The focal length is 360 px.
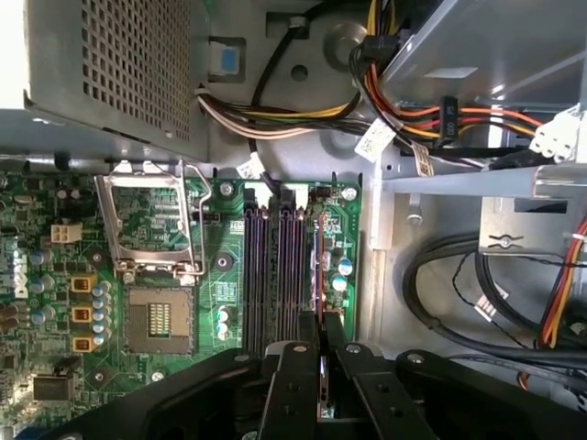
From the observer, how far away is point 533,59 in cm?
13.4

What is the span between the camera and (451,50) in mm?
128

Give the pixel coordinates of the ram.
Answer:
(320, 275)

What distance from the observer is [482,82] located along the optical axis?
0.162m

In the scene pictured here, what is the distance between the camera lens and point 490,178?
0.096m

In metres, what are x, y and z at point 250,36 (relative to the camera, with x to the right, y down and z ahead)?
(-0.026, -0.111, 0.213)

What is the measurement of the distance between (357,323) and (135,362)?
14.0 cm

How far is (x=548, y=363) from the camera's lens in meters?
0.200

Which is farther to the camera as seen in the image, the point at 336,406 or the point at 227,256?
the point at 227,256

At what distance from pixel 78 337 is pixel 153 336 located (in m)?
0.042

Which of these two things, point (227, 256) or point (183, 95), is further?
point (227, 256)

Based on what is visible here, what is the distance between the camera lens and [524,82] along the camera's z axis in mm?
161

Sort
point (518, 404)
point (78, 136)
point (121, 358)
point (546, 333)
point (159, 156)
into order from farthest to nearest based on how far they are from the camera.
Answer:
point (121, 358) > point (546, 333) > point (159, 156) > point (78, 136) > point (518, 404)

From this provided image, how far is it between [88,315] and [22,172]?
9.2 centimetres

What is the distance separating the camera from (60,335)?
8.59 inches

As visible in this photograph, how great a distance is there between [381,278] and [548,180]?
0.519ft

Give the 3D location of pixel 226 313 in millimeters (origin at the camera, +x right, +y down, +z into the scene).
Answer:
(-41, 54, 219)

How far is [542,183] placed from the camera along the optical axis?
0.079 m
